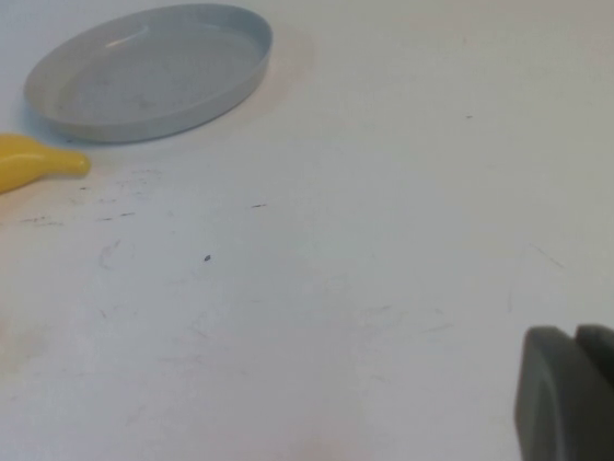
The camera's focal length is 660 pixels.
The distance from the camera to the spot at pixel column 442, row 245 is 13 in.
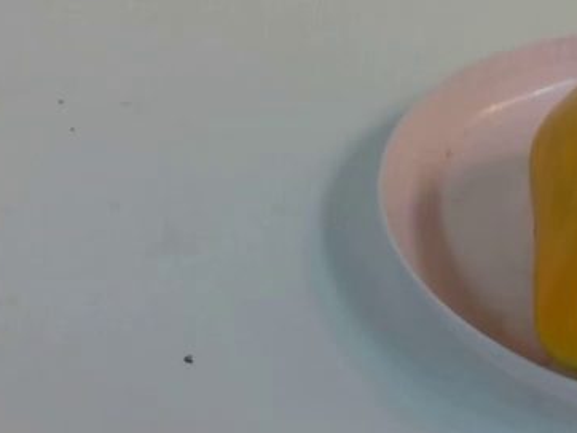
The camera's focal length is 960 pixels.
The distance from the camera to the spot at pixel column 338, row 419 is 11 in.
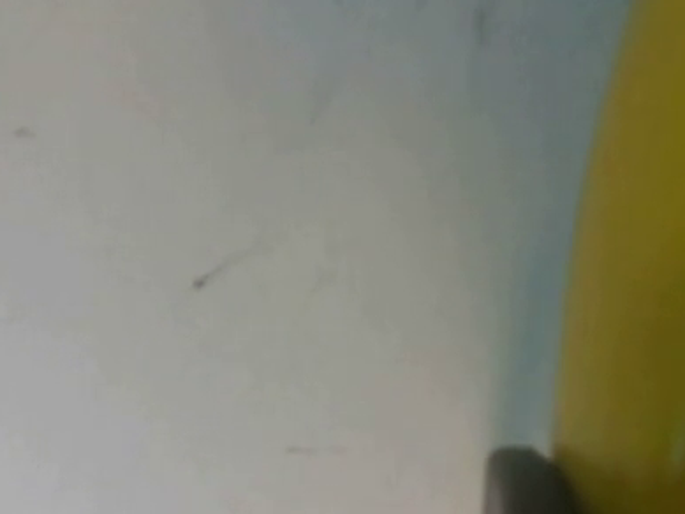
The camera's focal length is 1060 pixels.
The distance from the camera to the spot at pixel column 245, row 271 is 5 in.
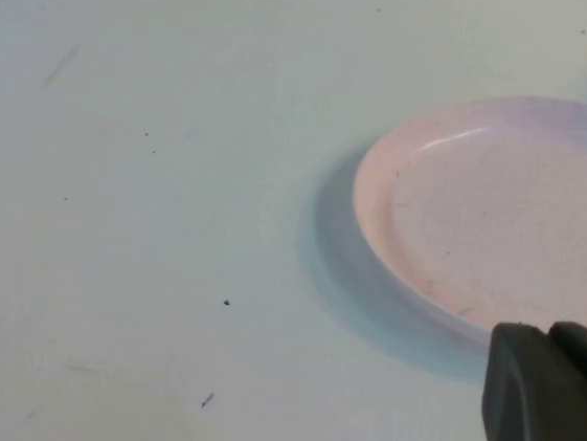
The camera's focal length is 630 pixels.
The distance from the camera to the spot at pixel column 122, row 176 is 15 in.
